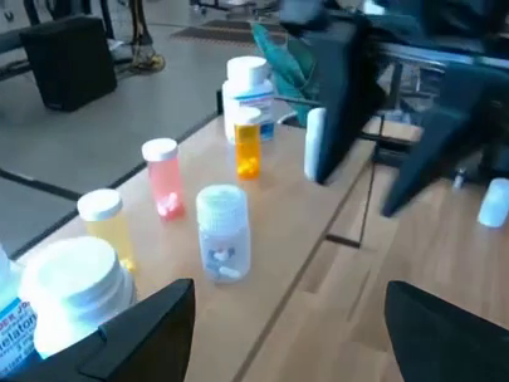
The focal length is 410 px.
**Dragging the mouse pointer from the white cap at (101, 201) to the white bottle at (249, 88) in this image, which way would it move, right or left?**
Right.

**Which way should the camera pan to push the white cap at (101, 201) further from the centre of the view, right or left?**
Right.

